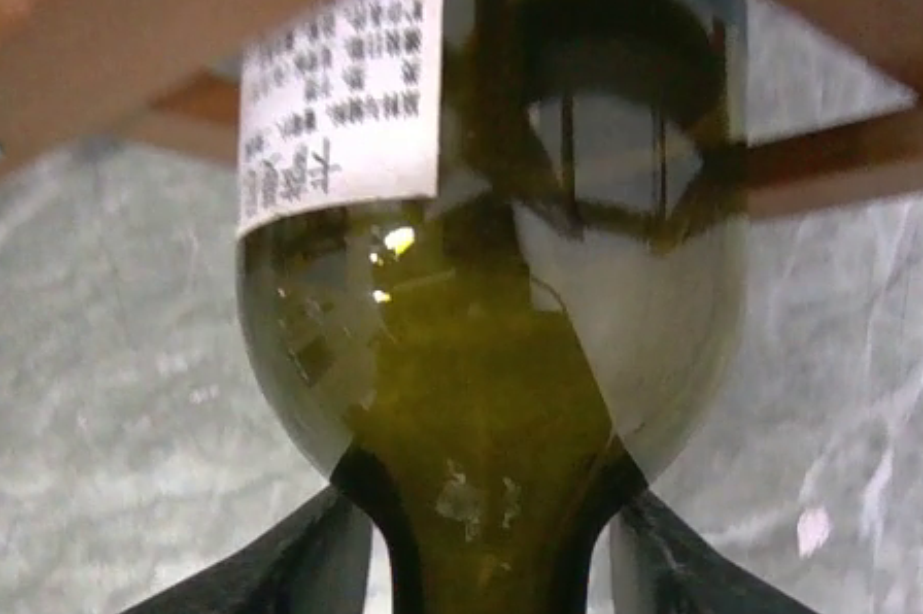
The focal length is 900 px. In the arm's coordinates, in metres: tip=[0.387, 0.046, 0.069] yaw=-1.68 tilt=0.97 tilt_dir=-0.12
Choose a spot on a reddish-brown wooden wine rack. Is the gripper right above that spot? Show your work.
Reddish-brown wooden wine rack: pixel (913, 31)
Where the gripper would land: (490, 509)
Gap right in the image ≈ 0.055 m
Gap up in the image ≈ 0.061 m
Image right, in the arm's axes = (cos(yaw), sin(yaw)) = (cos(-1.68), sin(-1.68)) = (-0.109, -0.994)
Image up, in the arm's axes = (-sin(yaw), cos(yaw)) = (0.994, -0.109)
Move = gap right · image right + gap up · image up = 0.055 · (-0.109, -0.994) + 0.061 · (0.994, -0.109) = (0.055, -0.061) m
Goal = tip + move = (0.387, 0.046) + (0.055, -0.061) = (0.442, -0.015) m
Length of the move = √(0.055² + (-0.061)²) = 0.082 m
Lined up (within 0.02 m)? 0.082 ≥ 0.02, so no
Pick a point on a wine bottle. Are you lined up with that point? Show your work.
Wine bottle: pixel (491, 318)
Where the gripper would land: (490, 509)
Gap right in the image ≈ 0.001 m
Gap up in the image ≈ 0.023 m
Image right, in the arm's axes = (cos(yaw), sin(yaw)) = (cos(-1.68), sin(-1.68)) = (-0.109, -0.994)
Image up, in the arm's axes = (-sin(yaw), cos(yaw)) = (0.994, -0.109)
Move = gap right · image right + gap up · image up = 0.001 · (-0.109, -0.994) + 0.023 · (0.994, -0.109) = (0.023, -0.004) m
Goal = tip + move = (0.387, 0.046) + (0.023, -0.004) = (0.410, 0.042) m
Length of the move = √(0.023² + (-0.004)²) = 0.023 m
Lined up (within 0.02 m)? 0.023 ≥ 0.02, so no
